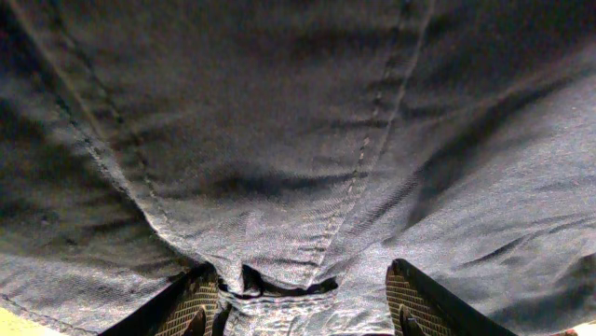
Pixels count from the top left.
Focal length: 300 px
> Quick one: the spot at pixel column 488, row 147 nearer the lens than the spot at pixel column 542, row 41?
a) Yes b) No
b) No
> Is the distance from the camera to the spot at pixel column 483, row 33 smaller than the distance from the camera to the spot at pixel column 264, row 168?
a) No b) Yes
b) Yes
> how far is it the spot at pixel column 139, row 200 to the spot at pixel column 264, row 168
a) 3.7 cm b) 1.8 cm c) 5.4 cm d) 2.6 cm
a) 3.7 cm
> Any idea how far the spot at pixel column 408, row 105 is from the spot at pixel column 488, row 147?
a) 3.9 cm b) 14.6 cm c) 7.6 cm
a) 3.9 cm
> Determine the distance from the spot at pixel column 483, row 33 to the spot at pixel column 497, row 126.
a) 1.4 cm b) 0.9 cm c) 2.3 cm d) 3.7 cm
d) 3.7 cm
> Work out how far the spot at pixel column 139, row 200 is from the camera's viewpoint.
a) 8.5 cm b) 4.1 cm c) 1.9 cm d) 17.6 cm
a) 8.5 cm
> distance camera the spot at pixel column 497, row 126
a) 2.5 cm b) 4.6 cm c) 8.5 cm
c) 8.5 cm
